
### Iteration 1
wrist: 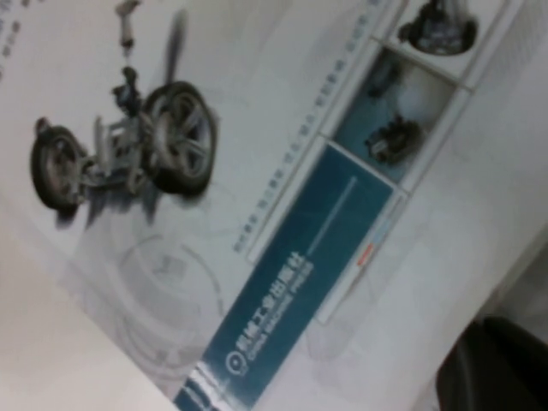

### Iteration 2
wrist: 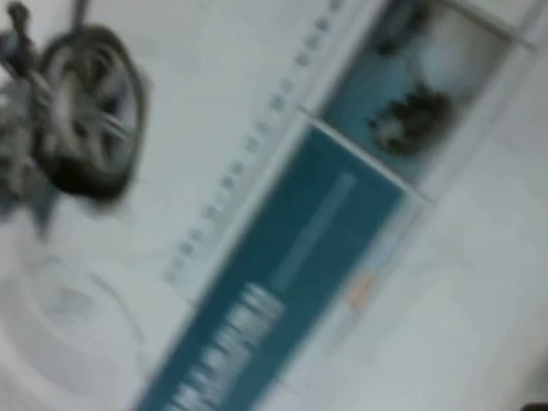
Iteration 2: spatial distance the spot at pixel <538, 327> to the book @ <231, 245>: 60 mm
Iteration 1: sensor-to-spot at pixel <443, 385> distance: 112 mm
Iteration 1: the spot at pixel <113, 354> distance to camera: 255 mm
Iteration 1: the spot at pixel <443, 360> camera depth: 110 mm
